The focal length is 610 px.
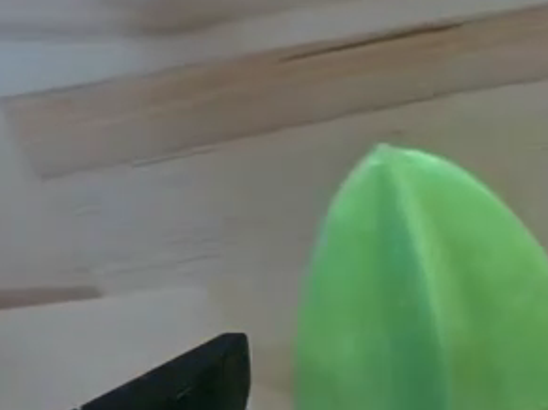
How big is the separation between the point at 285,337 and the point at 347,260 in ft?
0.144

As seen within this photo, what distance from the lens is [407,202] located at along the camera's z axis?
9.1cm

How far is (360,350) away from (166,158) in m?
0.050

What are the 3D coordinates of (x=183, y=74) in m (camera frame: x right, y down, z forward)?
(-0.014, -0.021, 0.109)

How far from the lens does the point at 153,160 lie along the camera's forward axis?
118mm

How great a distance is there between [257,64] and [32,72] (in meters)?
0.038

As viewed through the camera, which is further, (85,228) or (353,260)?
(85,228)

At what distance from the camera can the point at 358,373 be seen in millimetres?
99

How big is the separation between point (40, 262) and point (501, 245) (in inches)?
3.67

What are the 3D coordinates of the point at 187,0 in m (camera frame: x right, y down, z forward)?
(-0.013, -0.031, 0.102)

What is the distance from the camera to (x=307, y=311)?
102 millimetres

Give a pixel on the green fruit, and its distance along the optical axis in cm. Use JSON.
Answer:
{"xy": [434, 358], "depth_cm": 9.1}

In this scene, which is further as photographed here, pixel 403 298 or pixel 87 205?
pixel 87 205

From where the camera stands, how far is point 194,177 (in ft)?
0.389

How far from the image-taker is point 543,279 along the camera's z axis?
9.2 cm

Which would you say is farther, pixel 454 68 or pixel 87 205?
pixel 87 205

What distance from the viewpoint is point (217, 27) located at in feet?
0.340

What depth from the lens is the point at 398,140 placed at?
0.107m
